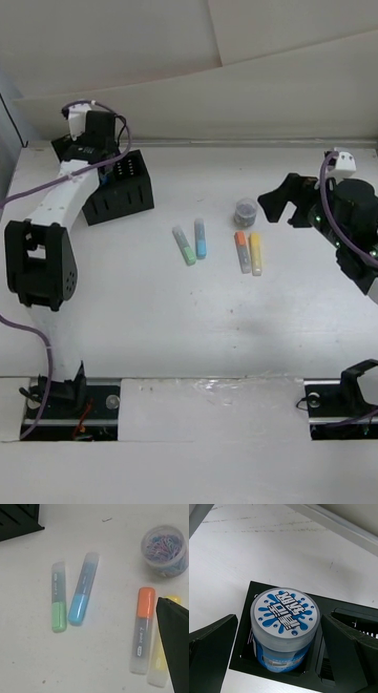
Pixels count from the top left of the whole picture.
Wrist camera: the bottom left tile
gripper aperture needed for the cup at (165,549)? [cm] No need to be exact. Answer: 6
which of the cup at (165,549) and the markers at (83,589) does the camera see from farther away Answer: markers
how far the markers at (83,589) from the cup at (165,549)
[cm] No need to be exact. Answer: 15
